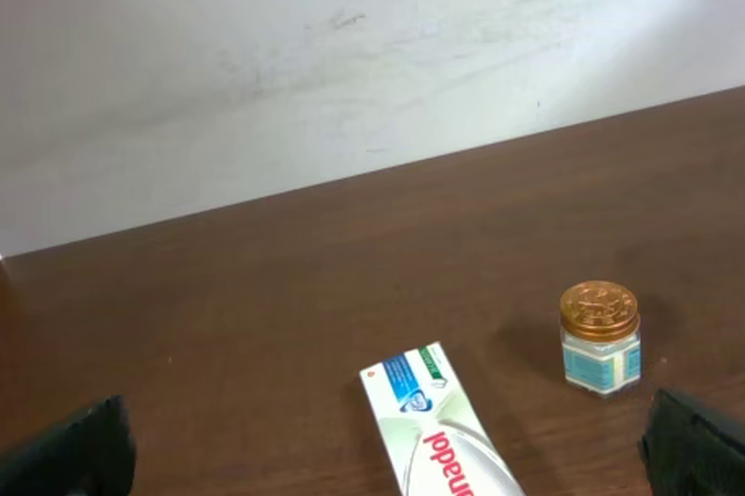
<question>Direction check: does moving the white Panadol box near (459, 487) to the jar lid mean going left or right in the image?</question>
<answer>right</answer>
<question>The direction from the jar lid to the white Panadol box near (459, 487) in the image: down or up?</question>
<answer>down</answer>
